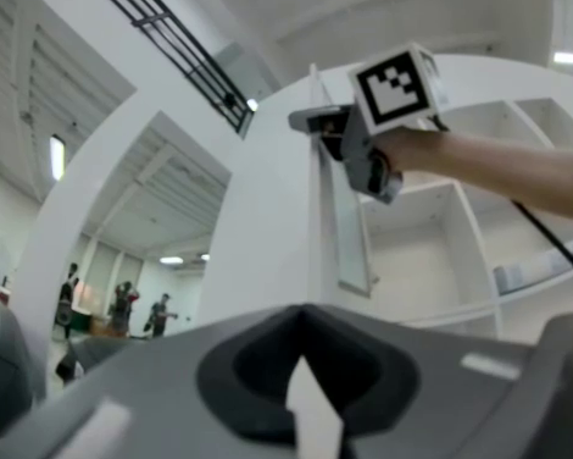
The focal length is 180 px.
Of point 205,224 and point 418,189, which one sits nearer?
point 418,189

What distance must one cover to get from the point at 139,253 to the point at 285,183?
19.810 feet

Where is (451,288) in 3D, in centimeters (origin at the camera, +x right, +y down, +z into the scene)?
(52.8, 20.4, 45.5)

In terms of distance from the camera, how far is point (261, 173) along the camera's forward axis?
129.4 cm

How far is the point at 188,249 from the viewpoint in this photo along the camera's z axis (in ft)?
13.090

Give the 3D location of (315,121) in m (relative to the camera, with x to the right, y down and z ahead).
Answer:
(0.033, -0.128, 0.194)

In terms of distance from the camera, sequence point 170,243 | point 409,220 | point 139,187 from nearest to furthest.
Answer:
point 409,220
point 139,187
point 170,243

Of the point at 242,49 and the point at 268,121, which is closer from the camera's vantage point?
the point at 268,121

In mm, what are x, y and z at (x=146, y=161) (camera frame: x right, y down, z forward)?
(-1547, -711, 1687)

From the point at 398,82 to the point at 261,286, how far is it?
0.876 meters

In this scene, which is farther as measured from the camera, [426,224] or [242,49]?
[242,49]

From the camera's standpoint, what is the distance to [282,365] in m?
0.089

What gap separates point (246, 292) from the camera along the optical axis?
898 millimetres

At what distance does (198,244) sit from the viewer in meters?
3.753

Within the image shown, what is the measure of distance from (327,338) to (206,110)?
5.972 feet

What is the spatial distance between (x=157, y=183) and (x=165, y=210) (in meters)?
0.697

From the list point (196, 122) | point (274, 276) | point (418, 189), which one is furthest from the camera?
point (196, 122)

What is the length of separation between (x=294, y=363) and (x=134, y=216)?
3946 millimetres

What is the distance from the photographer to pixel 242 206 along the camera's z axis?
1246mm

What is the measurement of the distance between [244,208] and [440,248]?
109.8 cm

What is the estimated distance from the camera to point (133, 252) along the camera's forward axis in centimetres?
483.3

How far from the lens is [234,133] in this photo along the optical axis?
1.641 metres

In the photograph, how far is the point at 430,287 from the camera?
0.497m
